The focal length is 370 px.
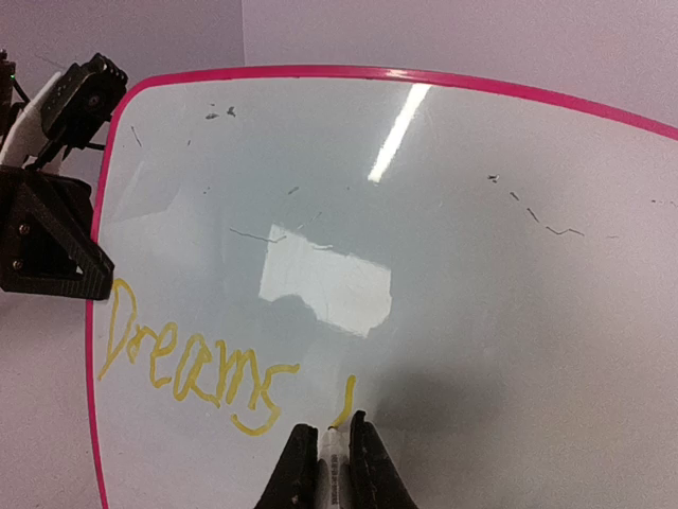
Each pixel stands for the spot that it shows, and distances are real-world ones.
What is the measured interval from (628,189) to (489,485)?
0.439 feet

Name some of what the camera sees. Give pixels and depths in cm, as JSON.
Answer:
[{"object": "marker", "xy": [335, 454], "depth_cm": 8.1}, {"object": "whiteboard", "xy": [477, 265], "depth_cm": 12.6}]

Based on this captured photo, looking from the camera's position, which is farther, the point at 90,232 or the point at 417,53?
the point at 417,53

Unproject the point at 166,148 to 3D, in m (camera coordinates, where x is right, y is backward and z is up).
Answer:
(-0.078, -0.156, 0.050)

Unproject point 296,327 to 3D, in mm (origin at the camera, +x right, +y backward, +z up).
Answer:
(-14, -142, -28)

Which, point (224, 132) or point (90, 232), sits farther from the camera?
point (90, 232)

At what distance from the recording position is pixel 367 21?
1.716 feet

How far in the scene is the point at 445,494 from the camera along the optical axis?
0.415 ft

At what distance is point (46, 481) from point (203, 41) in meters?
0.766

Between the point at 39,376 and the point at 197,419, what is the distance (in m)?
0.309

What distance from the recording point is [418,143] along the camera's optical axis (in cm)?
13.1

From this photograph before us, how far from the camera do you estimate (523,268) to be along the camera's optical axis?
0.122 m

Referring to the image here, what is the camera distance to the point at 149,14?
1.659ft

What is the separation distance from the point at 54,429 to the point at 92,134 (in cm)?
28.3

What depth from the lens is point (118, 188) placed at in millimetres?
163

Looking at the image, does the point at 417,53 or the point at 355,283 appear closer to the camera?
the point at 355,283

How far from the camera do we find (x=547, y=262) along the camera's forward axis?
0.120m

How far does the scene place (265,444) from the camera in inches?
5.69
